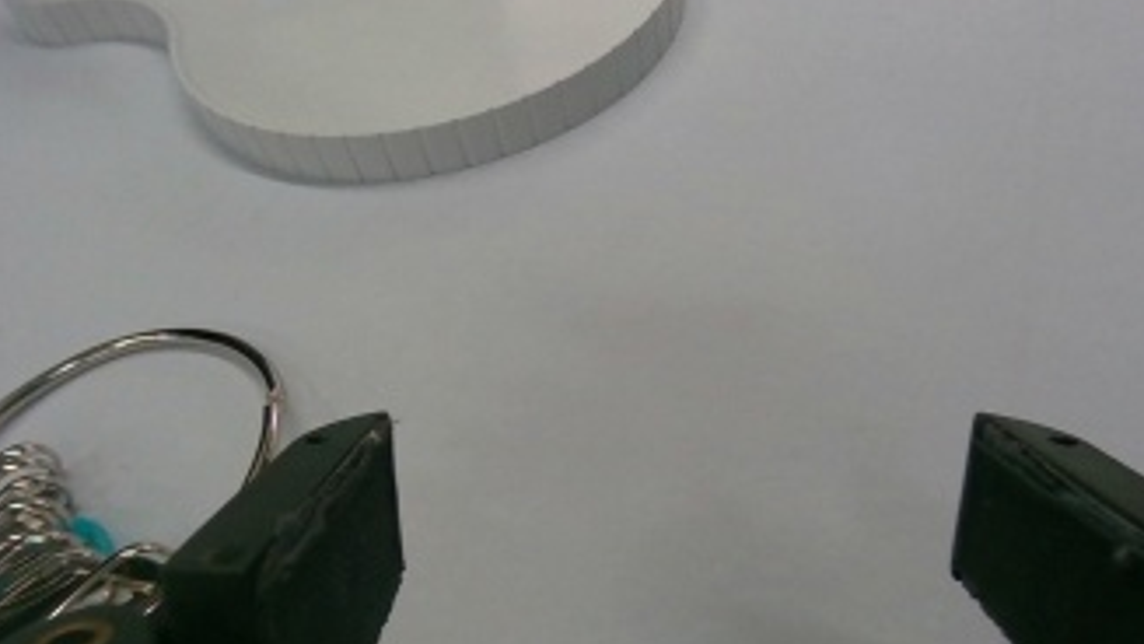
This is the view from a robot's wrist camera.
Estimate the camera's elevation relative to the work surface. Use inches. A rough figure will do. 6 in
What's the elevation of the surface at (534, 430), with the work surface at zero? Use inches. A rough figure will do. 0 in
